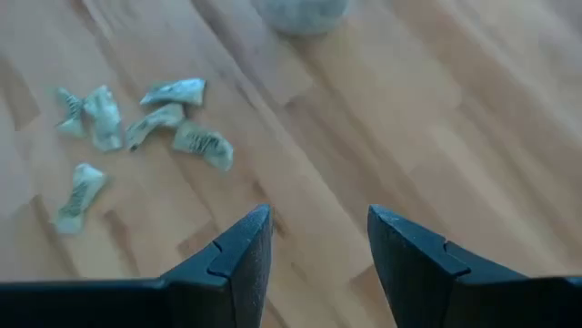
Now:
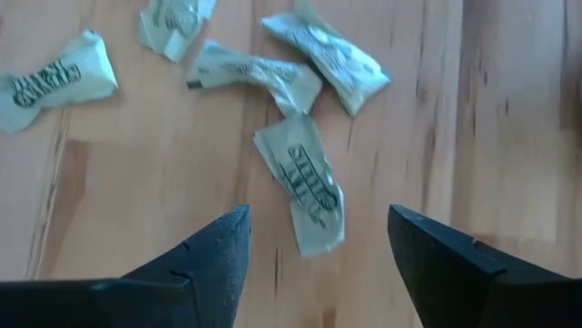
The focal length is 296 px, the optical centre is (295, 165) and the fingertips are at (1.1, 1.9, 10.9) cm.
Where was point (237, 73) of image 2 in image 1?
[145, 127]
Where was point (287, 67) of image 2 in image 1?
[162, 109]
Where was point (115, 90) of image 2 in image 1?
[105, 178]
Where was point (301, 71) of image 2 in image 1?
[168, 106]
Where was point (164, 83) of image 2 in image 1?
[122, 159]
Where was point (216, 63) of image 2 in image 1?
[134, 130]
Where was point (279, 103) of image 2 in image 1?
[169, 124]
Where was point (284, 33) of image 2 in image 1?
[151, 99]
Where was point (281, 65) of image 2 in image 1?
[158, 110]
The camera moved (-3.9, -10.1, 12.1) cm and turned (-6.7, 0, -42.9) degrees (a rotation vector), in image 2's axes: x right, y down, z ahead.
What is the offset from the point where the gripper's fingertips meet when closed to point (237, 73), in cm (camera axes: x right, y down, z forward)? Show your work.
In image 1: (145, 127)
Lens distortion: small
Corrected for the turn = (145, 127) rotated by (6.7, 0, 42.9) degrees = (220, -3)
Parallax in y = -3 - 73 = -76 px
Pixels from centre = -3 - 165 = -168 px
Depth = (focal length * move down - pixels from centre * move ahead) / parallax = (296 * (-10.1) - (-168) * 12.1) / (-76) = (-2989.6 - (-2032.8)) / (-76) = -956.8 / (-76) = 12.6 cm
Right of the camera = (x - centre x) * depth / focal length = (237 - 295) * 12.6 / 296 = -2.5 cm
Down from the camera = (y - centre y) * depth / focal length = (73 - 165) * 12.6 / 296 = -3.9 cm
From the fingertips = (right, down, depth) - fingertips = (-2.5, -3.9, 12.6) - (1.1, 1.9, 10.9) = (-3.6, -5.8, 1.7) cm
If I closed now, would that point be between the fingertips? no
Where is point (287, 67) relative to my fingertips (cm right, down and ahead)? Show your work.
In image 1: (162, 109)
Lens distortion: small
Corrected for the turn = (162, 109) rotated by (6.7, 0, 42.9) degrees = (246, -5)
Parallax in y = -5 - 67 = -72 px
Pixels from centre = -5 - 165 = -170 px
Depth = (focal length * move down - pixels from centre * move ahead) / parallax = (296 * (-10.1) - (-170) * 12.1) / (-72) = (-2989.6 - (-2057)) / (-72) = -932.6 / (-72) = 13.0 cm
Right of the camera = (x - centre x) * depth / focal length = (287 - 295) * 13.0 / 296 = -0.4 cm
Down from the camera = (y - centre y) * depth / focal length = (67 - 165) * 13.0 / 296 = -4.3 cm
From the fingertips = (right, down, depth) - fingertips = (-0.4, -4.3, 13.0) - (1.1, 1.9, 10.9) = (-1.5, -6.2, 2.1) cm
If I closed now, would that point be between the fingertips? no
